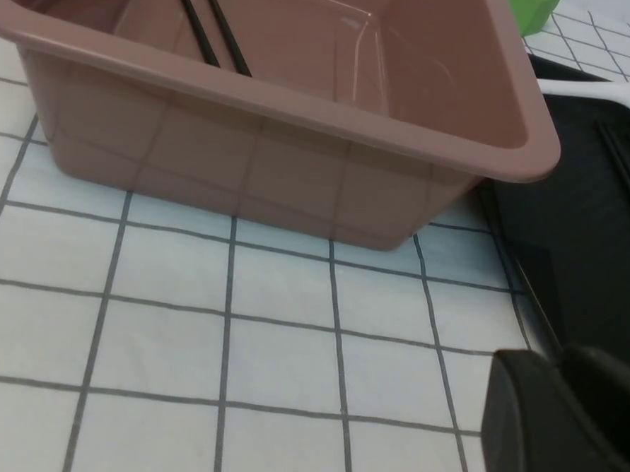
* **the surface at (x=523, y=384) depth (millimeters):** 102
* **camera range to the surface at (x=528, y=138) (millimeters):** 254
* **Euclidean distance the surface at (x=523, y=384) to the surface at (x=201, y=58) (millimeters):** 311
